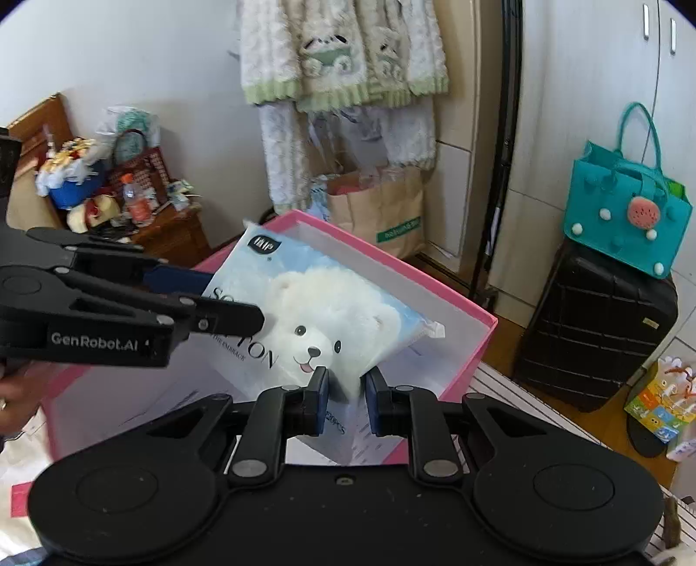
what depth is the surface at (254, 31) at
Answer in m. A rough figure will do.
0.48 m.
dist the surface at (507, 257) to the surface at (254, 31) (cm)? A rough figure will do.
92 cm.
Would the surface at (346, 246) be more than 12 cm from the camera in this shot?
Yes.
